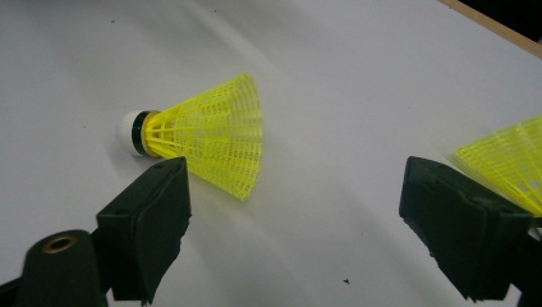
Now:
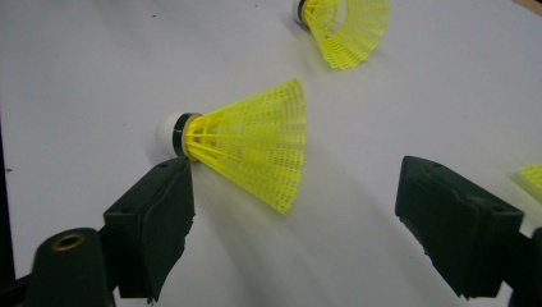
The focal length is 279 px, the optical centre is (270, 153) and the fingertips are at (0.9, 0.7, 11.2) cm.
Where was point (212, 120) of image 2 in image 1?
[170, 116]
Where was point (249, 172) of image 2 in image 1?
[209, 163]
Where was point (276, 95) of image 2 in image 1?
[230, 90]
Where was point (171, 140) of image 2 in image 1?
[131, 136]
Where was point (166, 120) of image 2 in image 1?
[125, 118]
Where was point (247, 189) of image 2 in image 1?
[207, 180]
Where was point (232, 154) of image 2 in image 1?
[190, 147]
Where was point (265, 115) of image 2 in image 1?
[221, 110]
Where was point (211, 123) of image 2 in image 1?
[169, 119]
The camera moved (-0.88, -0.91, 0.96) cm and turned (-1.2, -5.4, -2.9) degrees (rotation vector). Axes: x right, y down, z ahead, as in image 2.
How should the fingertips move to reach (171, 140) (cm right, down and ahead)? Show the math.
In image 1: (131, 136)
Lens distortion: small
Corrected for the turn = (131, 136) rotated by (1.2, 5.4, 2.9) degrees = (163, 125)
Shift in y = 125 − 140 = -15 px
Pixels from centre = 125 − 153 = -28 px
Depth = (focal length × move down − pixels from centre × move ahead) / shift = (279 × (-0.91) − (-28) × 0.96) / (-15) = (-253.89 − (-26.88)) / (-15) = -227.01 / (-15) = 15.1 cm
Right of the camera = (x − centre x) × depth / focal length = (171 − 270) × 15.1 / 279 = -5.4 cm
Down from the camera = (y − centre y) × depth / focal length = (140 − 153) × 15.1 / 279 = -0.7 cm
Offset = (right, down, depth) − fingertips = (-5.4, -0.7, 15.1) − (0.9, 0.7, 11.2) = (-6.3, -1.4, 3.9) cm
Between the fingers? no
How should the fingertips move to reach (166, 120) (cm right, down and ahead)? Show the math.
In image 1: (125, 118)
Lens distortion: small
Corrected for the turn = (125, 118) rotated by (1.2, 5.4, 2.9) degrees = (159, 107)
Shift in y = 107 − 120 = -13 px
Pixels from centre = 107 − 153 = -46 px
Depth = (focal length × move down − pixels from centre × move ahead) / shift = (279 × (-0.91) − (-46) × 0.96) / (-13) = (-253.89 − (-44.16)) / (-13) = -209.73 / (-13) = 16.1 cm
Right of the camera = (x − centre x) × depth / focal length = (166 − 270) × 16.1 / 279 = -6.0 cm
Down from the camera = (y − centre y) × depth / focal length = (120 − 153) × 16.1 / 279 = -1.9 cm
Offset = (right, down, depth) − fingertips = (-6.0, -1.9, 16.1) − (0.9, 0.7, 11.2) = (-6.9, -2.6, 4.9) cm
Between the fingers? no
